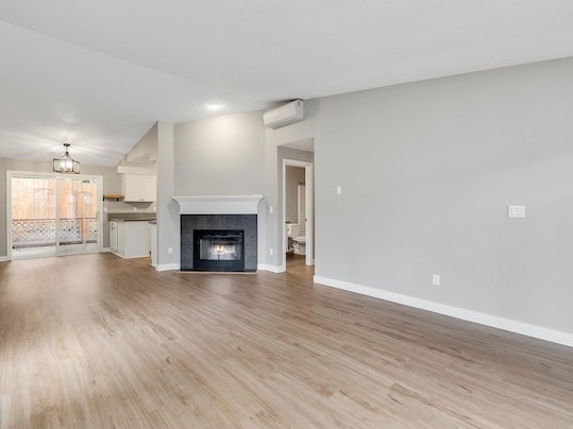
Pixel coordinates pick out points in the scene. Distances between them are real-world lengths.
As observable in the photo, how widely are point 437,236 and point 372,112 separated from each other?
175 centimetres

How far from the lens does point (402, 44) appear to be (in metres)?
2.65

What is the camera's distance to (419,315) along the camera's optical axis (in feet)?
10.7

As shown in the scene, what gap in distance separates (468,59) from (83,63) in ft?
13.2

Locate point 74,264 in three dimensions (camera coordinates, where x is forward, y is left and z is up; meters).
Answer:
(5.84, 4.43, -1.05)

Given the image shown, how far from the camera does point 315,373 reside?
2.11 m

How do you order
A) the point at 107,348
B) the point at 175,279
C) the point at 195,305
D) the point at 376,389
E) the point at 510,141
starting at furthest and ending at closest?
the point at 175,279
the point at 195,305
the point at 510,141
the point at 107,348
the point at 376,389

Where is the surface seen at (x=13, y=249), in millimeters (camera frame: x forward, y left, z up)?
(6931, 6858, -865)

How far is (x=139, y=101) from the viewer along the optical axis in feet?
13.9

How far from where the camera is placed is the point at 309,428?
159 cm

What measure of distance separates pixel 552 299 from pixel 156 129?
6.03 metres

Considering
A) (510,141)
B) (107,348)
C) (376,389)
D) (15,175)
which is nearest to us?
(376,389)

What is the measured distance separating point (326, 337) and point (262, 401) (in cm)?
104

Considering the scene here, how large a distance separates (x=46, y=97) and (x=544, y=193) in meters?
5.96

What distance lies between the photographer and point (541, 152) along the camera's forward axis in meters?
2.78

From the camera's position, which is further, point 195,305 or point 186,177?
point 186,177

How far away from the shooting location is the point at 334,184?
14.0 feet

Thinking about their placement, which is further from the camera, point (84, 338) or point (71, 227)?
point (71, 227)

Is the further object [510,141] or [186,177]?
[186,177]

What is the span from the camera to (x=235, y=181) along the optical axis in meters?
5.32

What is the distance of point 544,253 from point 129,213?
28.3ft

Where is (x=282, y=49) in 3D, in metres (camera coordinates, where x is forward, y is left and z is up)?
(2.80, 0.05, 1.61)

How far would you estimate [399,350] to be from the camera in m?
2.48
